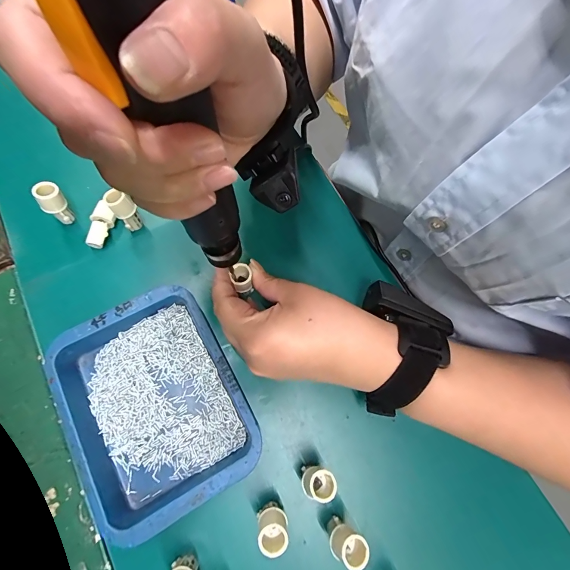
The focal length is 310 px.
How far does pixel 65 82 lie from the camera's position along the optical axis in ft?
0.282

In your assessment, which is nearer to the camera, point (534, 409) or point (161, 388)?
point (534, 409)

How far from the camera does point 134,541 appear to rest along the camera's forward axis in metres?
0.205

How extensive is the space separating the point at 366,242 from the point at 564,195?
18.8cm

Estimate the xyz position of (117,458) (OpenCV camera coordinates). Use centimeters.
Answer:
(-12.7, 13.2, 23.8)

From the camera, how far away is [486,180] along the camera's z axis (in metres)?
0.163

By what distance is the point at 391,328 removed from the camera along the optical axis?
22.0 cm

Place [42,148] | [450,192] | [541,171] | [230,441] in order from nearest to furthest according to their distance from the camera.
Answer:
1. [541,171]
2. [450,192]
3. [230,441]
4. [42,148]

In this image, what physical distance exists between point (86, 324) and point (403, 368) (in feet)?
0.783

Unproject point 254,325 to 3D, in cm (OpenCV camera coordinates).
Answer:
(-2.0, 2.7, 20.9)

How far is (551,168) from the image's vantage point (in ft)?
0.477

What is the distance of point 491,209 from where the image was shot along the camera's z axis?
0.165 m

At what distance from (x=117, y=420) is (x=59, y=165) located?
0.270 metres

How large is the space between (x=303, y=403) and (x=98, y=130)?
0.236m

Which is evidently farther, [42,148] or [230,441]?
[42,148]

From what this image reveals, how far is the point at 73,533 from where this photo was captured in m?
0.224

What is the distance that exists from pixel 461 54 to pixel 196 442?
29.7 cm

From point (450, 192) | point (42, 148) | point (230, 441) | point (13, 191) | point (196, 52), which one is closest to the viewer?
point (196, 52)

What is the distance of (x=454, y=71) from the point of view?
0.160 meters

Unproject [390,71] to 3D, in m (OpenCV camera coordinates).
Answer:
(0.063, -0.128, 0.189)

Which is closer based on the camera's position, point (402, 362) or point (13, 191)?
point (402, 362)

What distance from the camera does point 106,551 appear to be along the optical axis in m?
0.222
